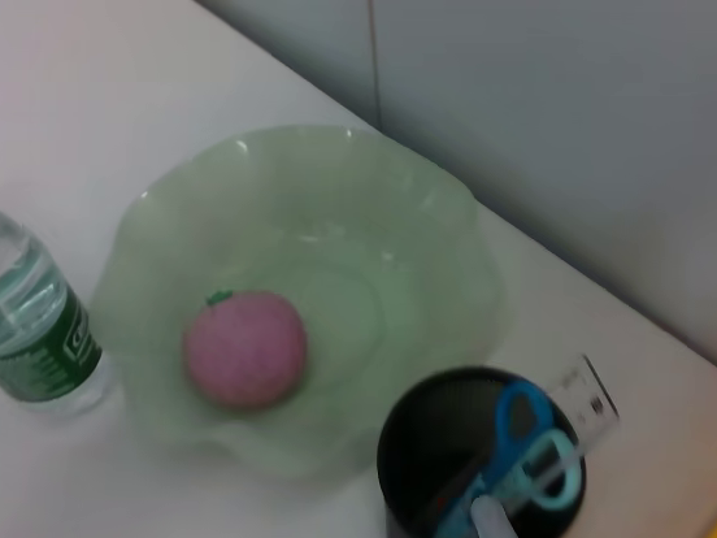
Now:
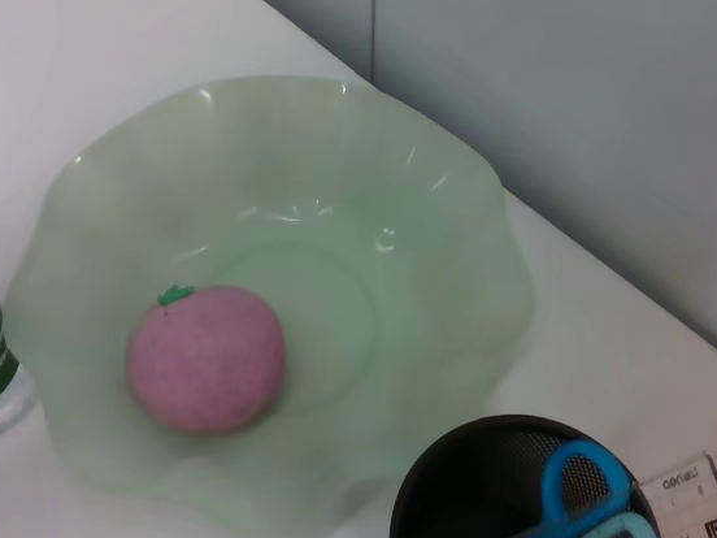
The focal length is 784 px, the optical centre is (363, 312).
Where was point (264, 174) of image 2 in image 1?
[288, 204]
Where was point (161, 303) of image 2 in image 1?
[209, 303]
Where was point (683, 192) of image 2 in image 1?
[622, 204]
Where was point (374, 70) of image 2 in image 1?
[379, 116]
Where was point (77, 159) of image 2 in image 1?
[143, 194]
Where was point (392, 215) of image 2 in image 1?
[392, 232]
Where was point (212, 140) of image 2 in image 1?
[246, 178]
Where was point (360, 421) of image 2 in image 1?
[368, 396]
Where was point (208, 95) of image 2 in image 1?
[242, 143]
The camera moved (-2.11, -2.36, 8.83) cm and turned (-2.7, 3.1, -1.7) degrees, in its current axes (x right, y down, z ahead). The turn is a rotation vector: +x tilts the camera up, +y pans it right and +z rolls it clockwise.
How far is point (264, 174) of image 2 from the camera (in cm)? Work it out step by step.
Match in image 1: (288, 204)
Lens distortion: small
With the camera's turn undone = (288, 204) rotated by (2.7, -3.1, 1.7) degrees = (248, 162)
Parallax in x = 248 - 264 = -16 px
Pixels from centre = 248 - 363 = -115 px
Depth = (focal length × move right - pixels from centre × move ahead) / parallax = (784 × (-2.11) - (-115) × 8.83) / (-16) = (-1654.24 - (-1015.45)) / (-16) = -638.79 / (-16) = 39.9 cm
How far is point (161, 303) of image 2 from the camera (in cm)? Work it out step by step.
Match in image 1: (209, 303)
Lens distortion: small
With the camera's turn undone = (209, 303) rotated by (2.7, -3.1, 1.7) degrees = (165, 260)
Parallax in y = 260 - 303 = -43 px
Pixels from centre = 260 - 312 = -52 px
Depth = (focal length × move down - pixels from centre × move ahead) / parallax = (784 × (-2.36) - (-52) × 8.83) / (-43) = (-1850.24 - (-459.16)) / (-43) = -1391.08 / (-43) = 32.4 cm
